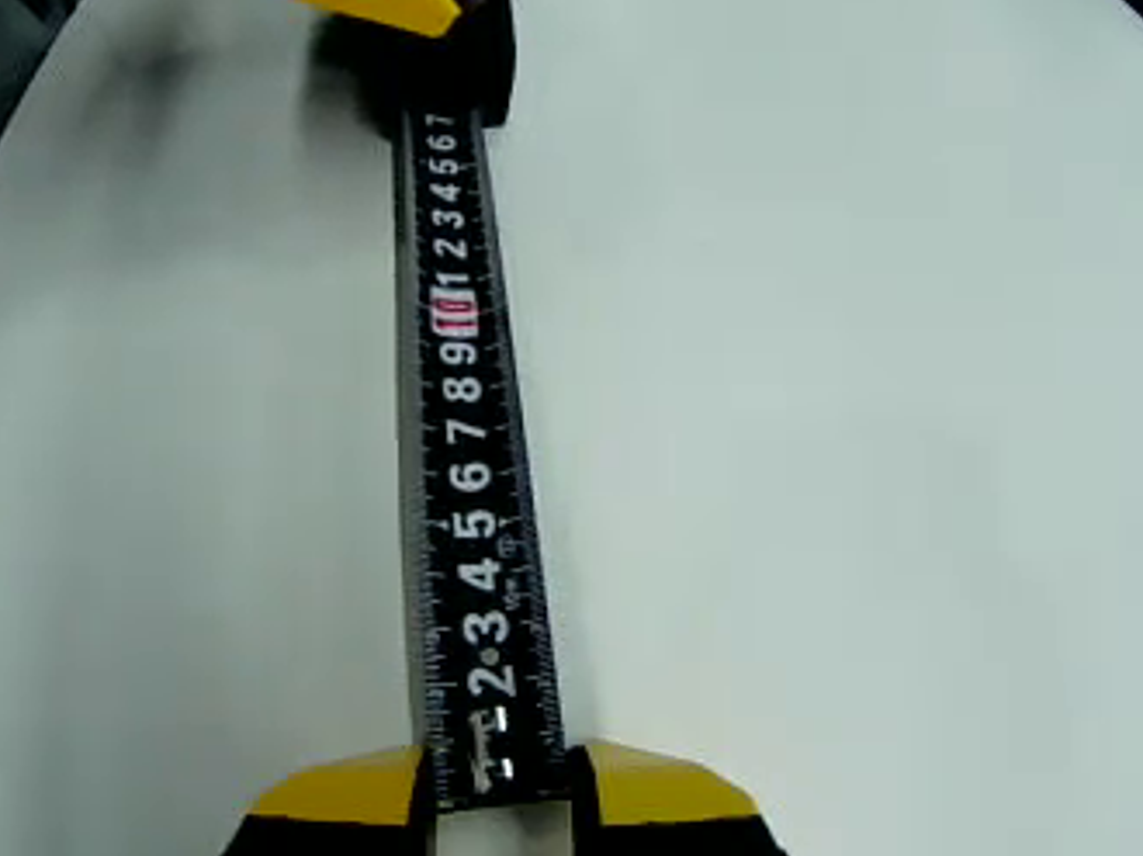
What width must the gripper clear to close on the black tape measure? 22 mm
